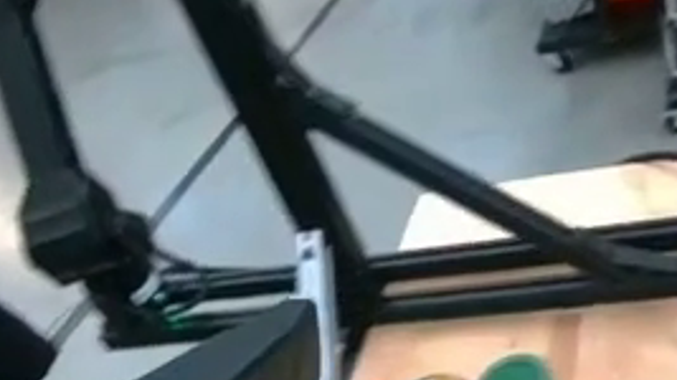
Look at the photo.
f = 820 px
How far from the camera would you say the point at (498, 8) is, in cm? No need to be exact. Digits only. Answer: 324
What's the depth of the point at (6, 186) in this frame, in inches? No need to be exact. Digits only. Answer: 128
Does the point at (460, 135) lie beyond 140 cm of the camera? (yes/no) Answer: Yes.
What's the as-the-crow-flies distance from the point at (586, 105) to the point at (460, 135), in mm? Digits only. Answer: 400
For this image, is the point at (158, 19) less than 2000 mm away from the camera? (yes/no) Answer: No.
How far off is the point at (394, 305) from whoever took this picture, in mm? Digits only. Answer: 690
